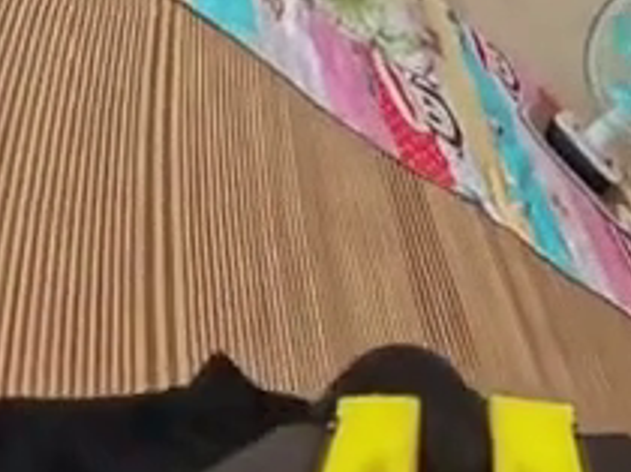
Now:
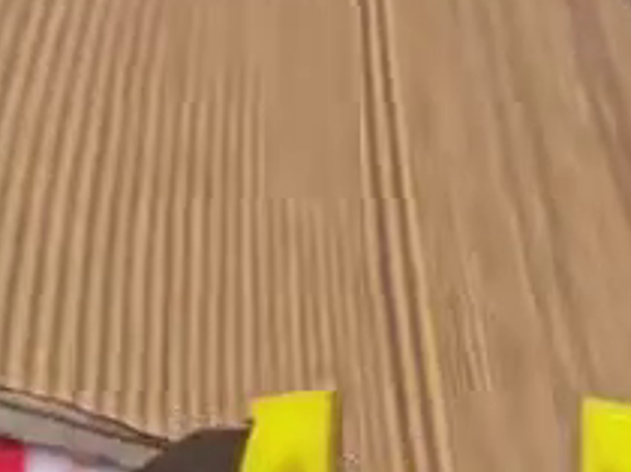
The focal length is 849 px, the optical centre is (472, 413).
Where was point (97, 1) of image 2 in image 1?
out of view
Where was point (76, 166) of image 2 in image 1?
out of view
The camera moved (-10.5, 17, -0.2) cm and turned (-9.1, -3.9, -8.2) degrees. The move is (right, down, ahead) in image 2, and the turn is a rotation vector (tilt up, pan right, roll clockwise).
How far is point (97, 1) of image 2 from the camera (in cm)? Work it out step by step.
Match in image 1: out of view, so can't triangulate
Estimated depth ≈ 40.7 cm
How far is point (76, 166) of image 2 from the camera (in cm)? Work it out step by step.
Match in image 1: out of view, so can't triangulate
Estimated depth ≈ 36.4 cm
